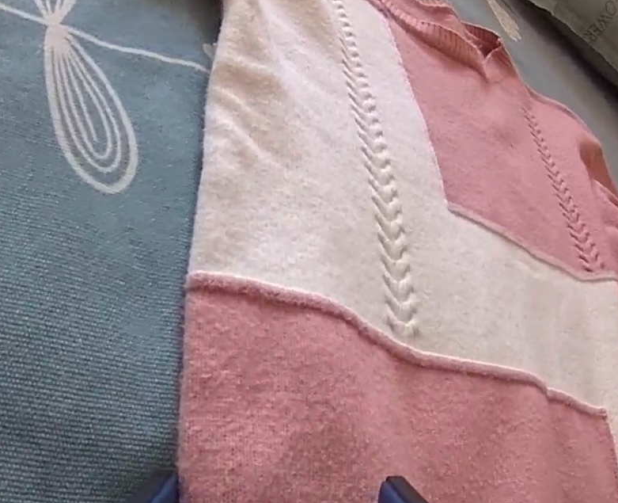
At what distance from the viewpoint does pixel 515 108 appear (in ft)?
1.667

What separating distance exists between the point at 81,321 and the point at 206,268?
0.145 ft

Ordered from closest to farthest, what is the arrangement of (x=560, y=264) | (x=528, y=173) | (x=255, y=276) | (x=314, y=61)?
(x=255, y=276), (x=314, y=61), (x=560, y=264), (x=528, y=173)

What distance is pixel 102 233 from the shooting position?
17.7 cm

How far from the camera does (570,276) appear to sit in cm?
39.1

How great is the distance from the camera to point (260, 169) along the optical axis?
228 mm

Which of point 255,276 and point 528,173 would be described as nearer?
point 255,276

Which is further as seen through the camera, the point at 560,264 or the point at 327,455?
the point at 560,264

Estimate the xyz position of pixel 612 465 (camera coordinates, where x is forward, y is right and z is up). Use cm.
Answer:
(31.2, 18.9, -12.3)

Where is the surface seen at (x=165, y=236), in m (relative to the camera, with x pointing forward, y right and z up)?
(0.193, -0.047, 0.006)

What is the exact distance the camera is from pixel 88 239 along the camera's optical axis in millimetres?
172

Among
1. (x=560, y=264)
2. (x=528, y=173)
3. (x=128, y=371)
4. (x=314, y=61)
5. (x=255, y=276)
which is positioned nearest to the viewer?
(x=128, y=371)

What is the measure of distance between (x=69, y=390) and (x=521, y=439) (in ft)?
0.653

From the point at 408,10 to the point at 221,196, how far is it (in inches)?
13.68

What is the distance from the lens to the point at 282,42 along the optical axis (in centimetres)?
30.4

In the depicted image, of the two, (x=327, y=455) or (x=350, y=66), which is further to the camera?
(x=350, y=66)

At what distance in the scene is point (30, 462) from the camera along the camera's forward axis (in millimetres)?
129

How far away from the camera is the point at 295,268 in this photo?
0.699 feet

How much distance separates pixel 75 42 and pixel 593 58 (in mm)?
1002

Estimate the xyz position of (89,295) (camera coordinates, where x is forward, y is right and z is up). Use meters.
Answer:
(0.164, -0.064, -0.011)

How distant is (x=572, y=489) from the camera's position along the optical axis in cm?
26.8

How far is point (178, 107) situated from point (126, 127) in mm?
30

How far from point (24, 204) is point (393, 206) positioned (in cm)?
17.3
